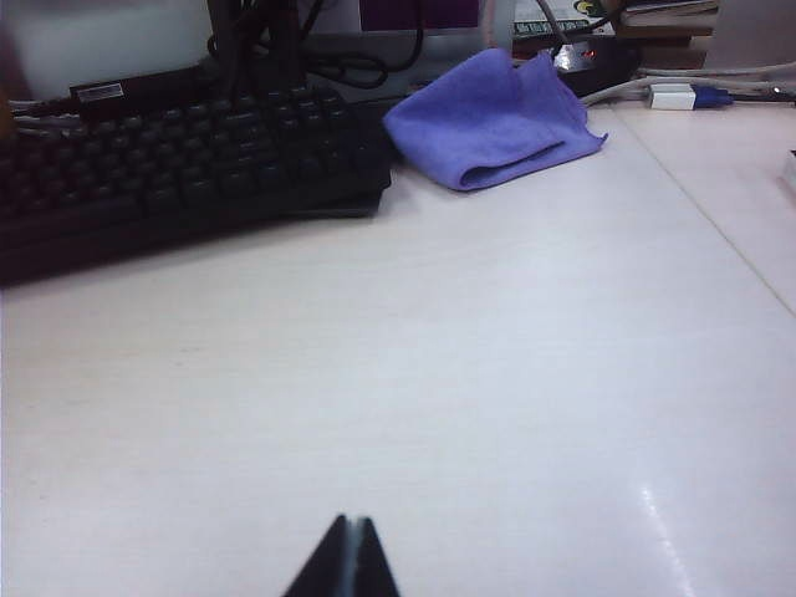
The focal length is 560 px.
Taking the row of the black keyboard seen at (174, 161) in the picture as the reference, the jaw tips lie below it.
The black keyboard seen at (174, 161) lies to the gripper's left.
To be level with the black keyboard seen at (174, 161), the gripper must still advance 32.6 cm.
